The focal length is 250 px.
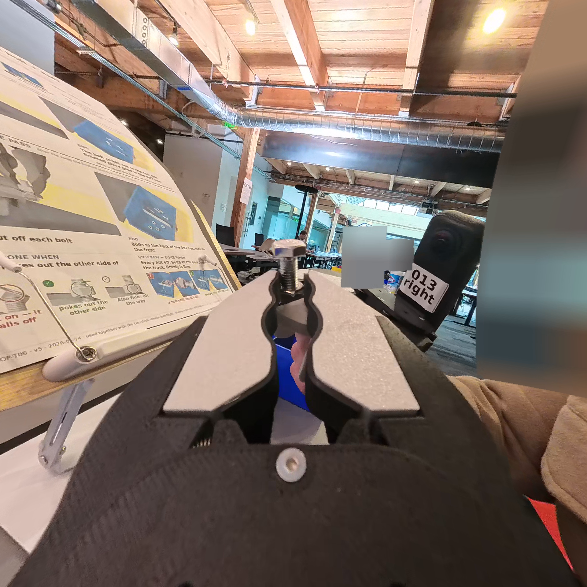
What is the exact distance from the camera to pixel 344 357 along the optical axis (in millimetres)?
77

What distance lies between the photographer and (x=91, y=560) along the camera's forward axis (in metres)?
0.038

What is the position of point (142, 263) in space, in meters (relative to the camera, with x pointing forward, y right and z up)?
(0.272, -0.167, 0.034)

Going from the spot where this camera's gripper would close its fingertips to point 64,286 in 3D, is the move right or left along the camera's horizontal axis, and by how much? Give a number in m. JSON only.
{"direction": "left", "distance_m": 0.183}

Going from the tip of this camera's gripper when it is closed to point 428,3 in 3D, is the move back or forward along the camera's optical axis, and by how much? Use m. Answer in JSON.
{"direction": "forward", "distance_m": 1.835}

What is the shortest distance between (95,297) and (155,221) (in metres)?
0.146

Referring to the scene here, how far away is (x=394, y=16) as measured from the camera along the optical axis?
2.534 metres

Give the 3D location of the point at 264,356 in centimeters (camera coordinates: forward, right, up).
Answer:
(7.7, -0.9, -2.0)

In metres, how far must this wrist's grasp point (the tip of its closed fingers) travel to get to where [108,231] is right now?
0.228

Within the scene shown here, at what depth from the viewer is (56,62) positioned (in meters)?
4.227

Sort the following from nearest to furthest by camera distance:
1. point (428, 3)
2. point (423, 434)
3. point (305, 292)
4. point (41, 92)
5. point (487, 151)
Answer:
1. point (423, 434)
2. point (305, 292)
3. point (41, 92)
4. point (428, 3)
5. point (487, 151)

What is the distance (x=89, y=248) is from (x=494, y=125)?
14.763 feet

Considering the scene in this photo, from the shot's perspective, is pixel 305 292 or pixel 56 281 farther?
pixel 56 281

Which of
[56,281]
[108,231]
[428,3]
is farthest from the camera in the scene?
[428,3]

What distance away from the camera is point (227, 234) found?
4063 millimetres

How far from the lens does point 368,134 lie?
3504 millimetres

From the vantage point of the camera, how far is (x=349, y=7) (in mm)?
2550

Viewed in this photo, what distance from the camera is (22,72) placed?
30.3 cm

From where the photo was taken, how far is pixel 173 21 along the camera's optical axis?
3183 millimetres

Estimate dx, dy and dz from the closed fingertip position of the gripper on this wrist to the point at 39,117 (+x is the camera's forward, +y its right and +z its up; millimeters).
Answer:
(118, -269, 176)

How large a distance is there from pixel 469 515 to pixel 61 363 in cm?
22.2

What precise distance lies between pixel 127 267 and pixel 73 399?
5.00 inches

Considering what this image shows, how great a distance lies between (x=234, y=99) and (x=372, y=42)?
240.8 centimetres

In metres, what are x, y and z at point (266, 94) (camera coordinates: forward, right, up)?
(4.143, -0.450, 3.340)

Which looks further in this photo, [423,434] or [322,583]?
[423,434]

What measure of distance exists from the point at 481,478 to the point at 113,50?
235.97 inches
